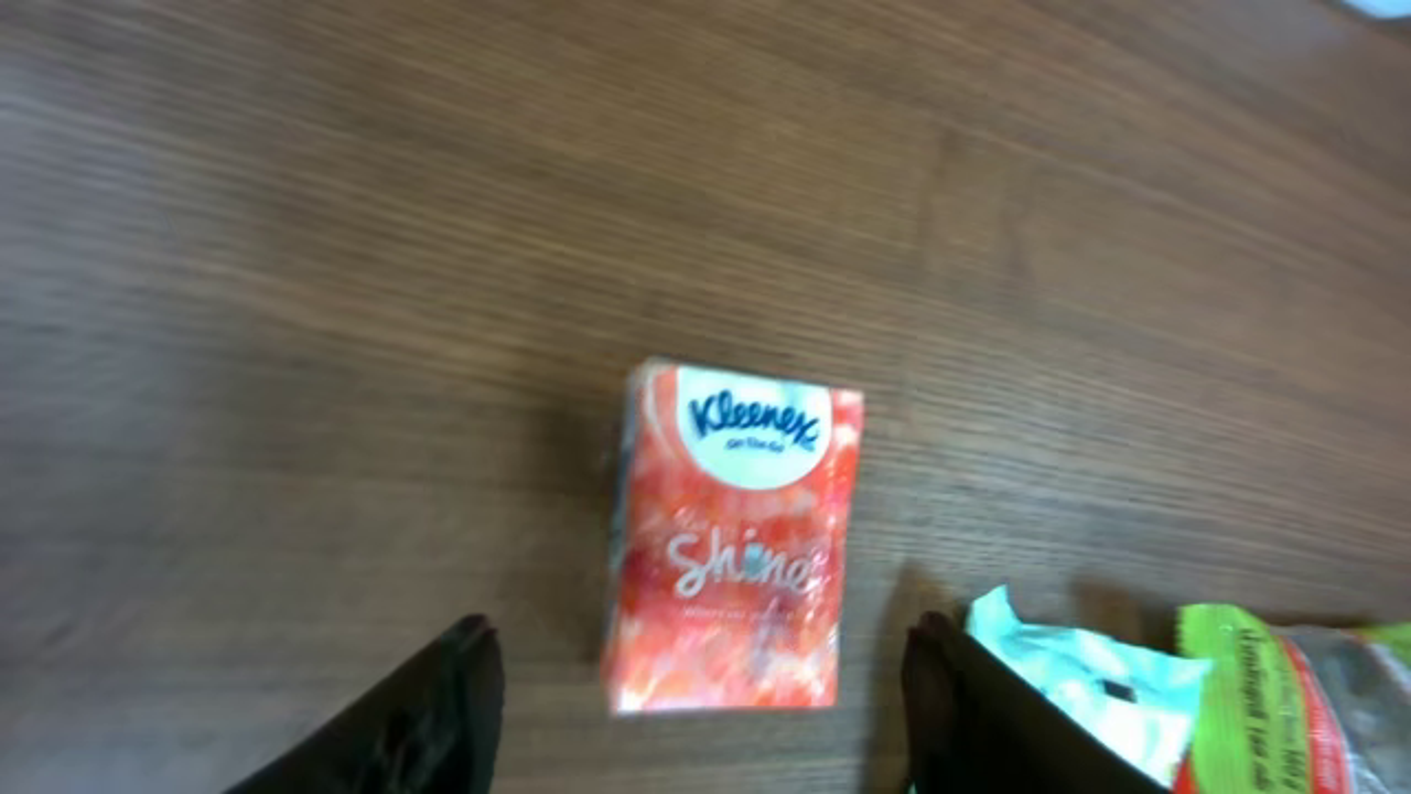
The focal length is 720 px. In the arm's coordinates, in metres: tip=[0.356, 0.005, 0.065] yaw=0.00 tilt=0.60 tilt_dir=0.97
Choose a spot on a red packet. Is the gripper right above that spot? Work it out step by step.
Red packet: at (737, 440)
Going straight down, the gripper lands at: (582, 548)
Gap right in the picture ≈ 0.026 m
Gap up in the picture ≈ 0.026 m
Picture right, in the arm's axes = (cos(yaw), sin(yaw)) = (cos(0.00), sin(0.00)) = (1.000, 0.000)
Picture up, in the arm's axes = (-sin(yaw), cos(yaw)) = (0.000, 1.000)
Move = gap right * picture right + gap up * picture up = 0.026 * (1.000, 0.000) + 0.026 * (0.000, 1.000) = (0.026, 0.026) m
New position = tip + move = (0.356, 0.005) + (0.026, 0.026) = (0.382, 0.031) m
Length of the move = sqrt(0.026^2 + 0.026^2) = 0.037 m
Lined up (within 0.02 m)? 0.037 >= 0.02, so no
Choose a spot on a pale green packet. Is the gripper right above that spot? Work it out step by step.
Pale green packet: at (1306, 704)
Going straight down, the gripper lands at: (582, 548)
Gap right in the picture ≈ 0.202 m
Gap up in the picture ≈ -0.051 m
Picture right, in the arm's axes = (cos(yaw), sin(yaw)) = (cos(0.00), sin(0.00)) = (1.000, 0.000)
Picture up, in the arm's axes = (-sin(yaw), cos(yaw)) = (0.000, 1.000)
Move = gap right * picture right + gap up * picture up = 0.202 * (1.000, 0.000) + (-0.051) * (0.000, 1.000) = (0.202, -0.051) m
New position = tip + move = (0.356, 0.005) + (0.202, -0.051) = (0.558, -0.046) m
Length of the move = sqrt(0.202^2 + (-0.051)^2) = 0.208 m
Lined up (within 0.02 m)? 0.208 >= 0.02, so no
